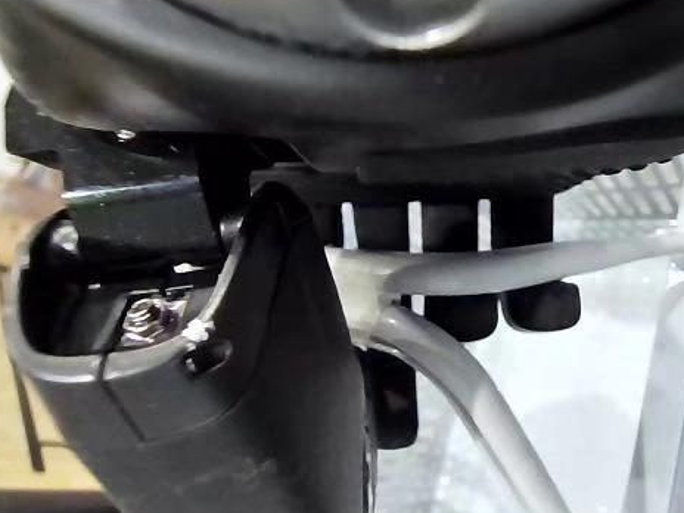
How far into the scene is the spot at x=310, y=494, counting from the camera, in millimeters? 66 millimeters.
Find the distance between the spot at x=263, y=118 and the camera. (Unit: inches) Maybe 2.2 inches.
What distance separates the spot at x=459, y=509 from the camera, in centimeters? Close to 38.8 centimeters.
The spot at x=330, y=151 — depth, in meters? The depth is 0.063 meters.
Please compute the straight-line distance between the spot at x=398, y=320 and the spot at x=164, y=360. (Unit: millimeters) Around 63 millimeters.
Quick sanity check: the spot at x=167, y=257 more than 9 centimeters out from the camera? No
